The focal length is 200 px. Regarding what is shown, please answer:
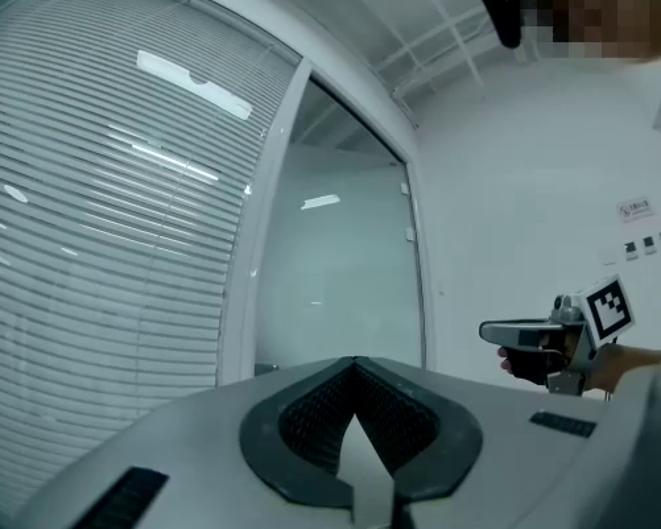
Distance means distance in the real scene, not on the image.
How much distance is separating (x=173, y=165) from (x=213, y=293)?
0.899ft

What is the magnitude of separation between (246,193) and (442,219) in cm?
123.6

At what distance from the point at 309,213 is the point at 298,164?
0.175m

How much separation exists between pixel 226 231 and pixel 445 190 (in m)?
1.409

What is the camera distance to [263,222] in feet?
1.443

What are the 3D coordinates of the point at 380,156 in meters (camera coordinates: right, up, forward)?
(0.286, 0.637, 1.057)

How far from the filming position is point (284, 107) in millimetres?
548

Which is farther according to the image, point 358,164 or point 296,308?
point 358,164

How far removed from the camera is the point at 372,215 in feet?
2.823

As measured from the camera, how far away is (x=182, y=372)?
0.949 ft

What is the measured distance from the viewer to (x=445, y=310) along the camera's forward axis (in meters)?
1.051

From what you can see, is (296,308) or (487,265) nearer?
(296,308)

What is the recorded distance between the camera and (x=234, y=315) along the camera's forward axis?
1.190 feet

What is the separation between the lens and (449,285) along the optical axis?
1075mm

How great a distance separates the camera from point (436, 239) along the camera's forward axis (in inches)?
47.30

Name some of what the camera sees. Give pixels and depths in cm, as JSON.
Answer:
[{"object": "door", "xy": [333, 272], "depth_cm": 63.2}]

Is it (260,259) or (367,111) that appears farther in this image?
(367,111)

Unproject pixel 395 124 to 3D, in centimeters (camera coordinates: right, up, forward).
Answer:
(45.8, 103.1, 123.4)
